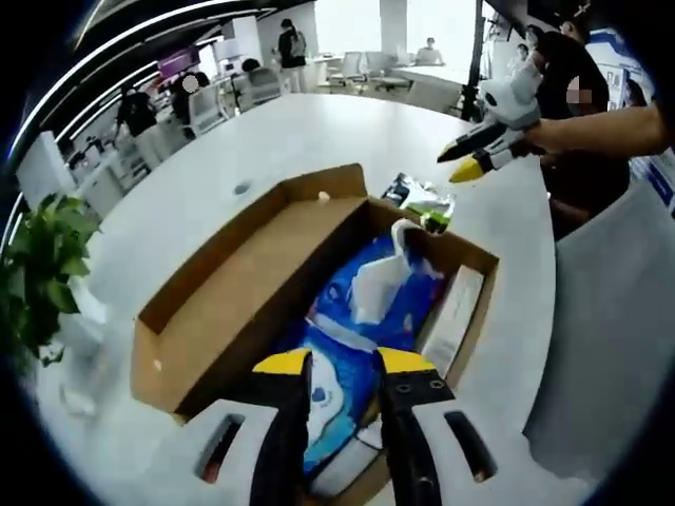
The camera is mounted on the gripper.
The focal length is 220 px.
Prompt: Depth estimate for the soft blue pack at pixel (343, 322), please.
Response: 19.3 centimetres

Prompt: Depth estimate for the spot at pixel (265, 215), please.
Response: 31.1 centimetres

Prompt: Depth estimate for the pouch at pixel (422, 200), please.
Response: 35.7 centimetres

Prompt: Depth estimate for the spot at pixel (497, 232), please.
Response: 30.9 centimetres

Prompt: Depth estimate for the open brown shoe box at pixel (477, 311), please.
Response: 17.1 centimetres

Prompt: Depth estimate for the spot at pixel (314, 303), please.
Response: 21.0 centimetres

